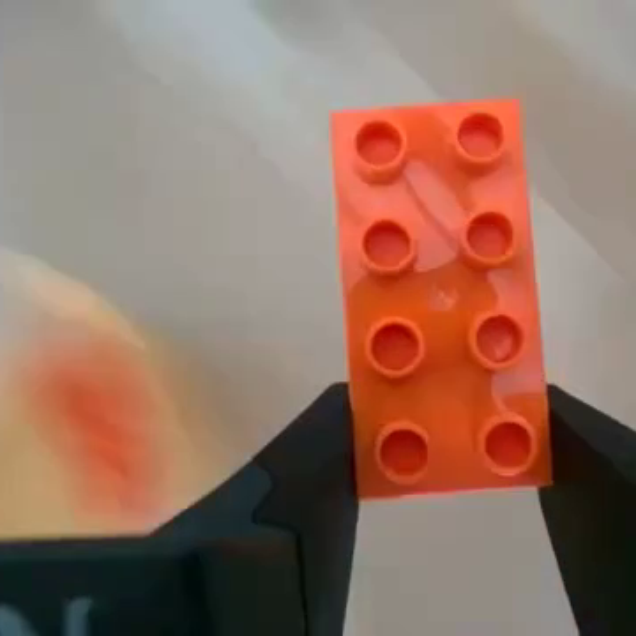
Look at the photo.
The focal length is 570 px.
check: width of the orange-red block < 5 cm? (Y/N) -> Y
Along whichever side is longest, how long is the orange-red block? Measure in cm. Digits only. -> 6.3
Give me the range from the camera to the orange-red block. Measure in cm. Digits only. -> 9.3
